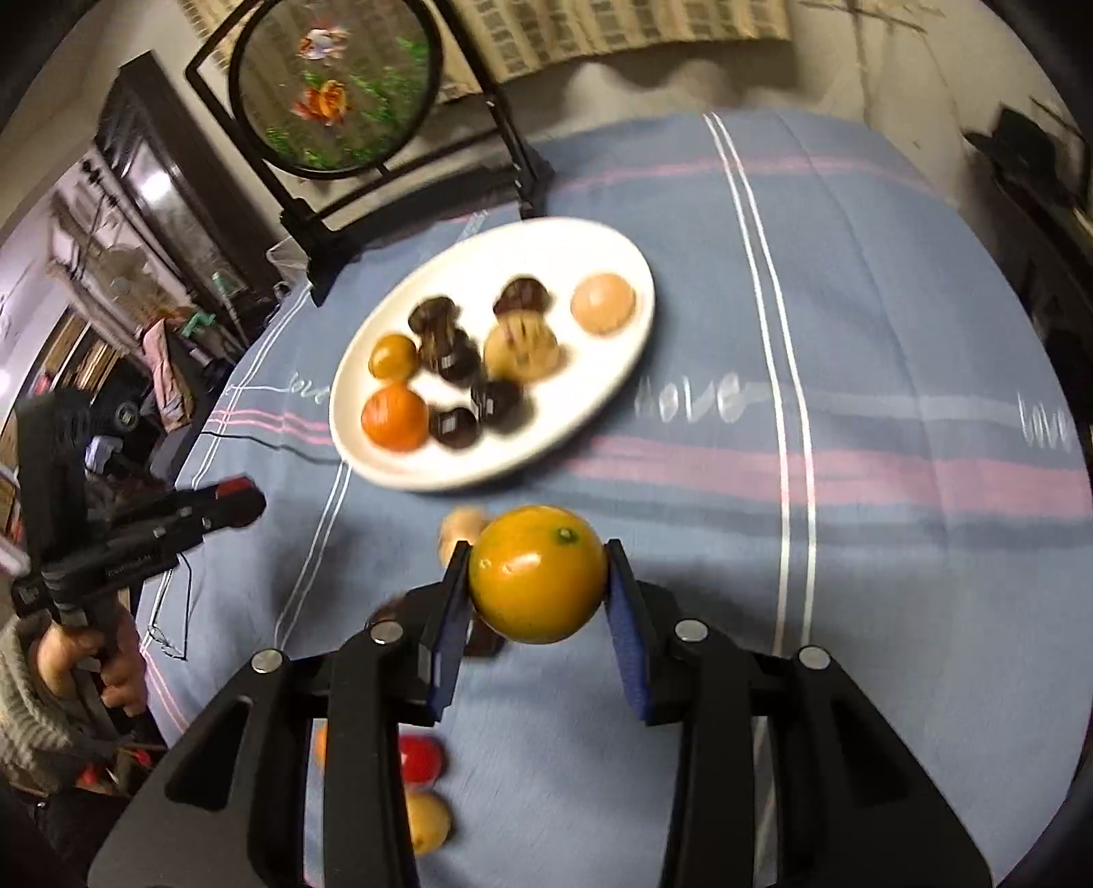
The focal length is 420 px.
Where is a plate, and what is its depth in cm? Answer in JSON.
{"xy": [559, 251], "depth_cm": 32.0}
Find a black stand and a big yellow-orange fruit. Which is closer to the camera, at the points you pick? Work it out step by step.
Black stand: at (525, 174), depth ~ 39.2 cm
Big yellow-orange fruit: at (537, 562), depth ~ 9.7 cm
Depths: 9.7 < 39.2
Answer: big yellow-orange fruit
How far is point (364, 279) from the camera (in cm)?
48.6
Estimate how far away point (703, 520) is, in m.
0.186
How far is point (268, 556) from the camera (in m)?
0.290
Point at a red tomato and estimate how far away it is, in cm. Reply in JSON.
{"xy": [423, 757], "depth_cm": 15.6}
